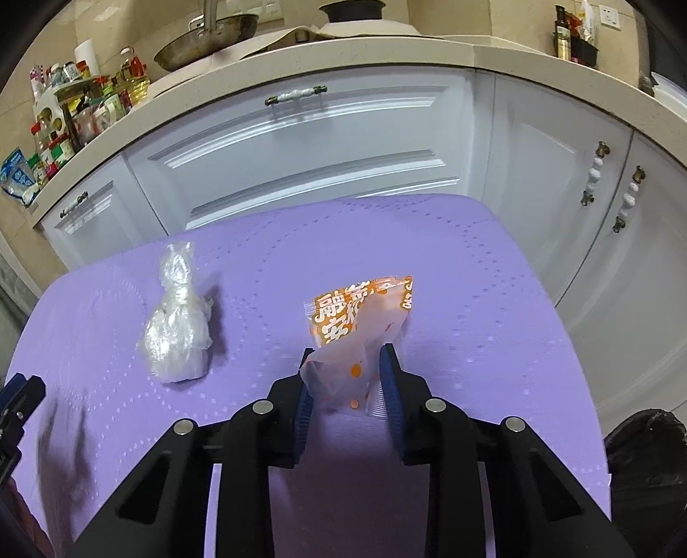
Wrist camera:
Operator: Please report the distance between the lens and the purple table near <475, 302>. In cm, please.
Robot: About 14.5 cm from the camera.
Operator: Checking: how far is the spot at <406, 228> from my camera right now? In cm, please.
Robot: Depth: 19.7 cm.
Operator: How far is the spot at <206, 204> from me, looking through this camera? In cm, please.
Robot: Around 54.8 cm.
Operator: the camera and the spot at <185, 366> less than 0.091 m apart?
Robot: no
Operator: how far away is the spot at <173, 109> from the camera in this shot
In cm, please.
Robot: 36.1 cm, roughly.
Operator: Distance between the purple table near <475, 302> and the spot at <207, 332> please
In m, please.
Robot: About 0.154 m apart.
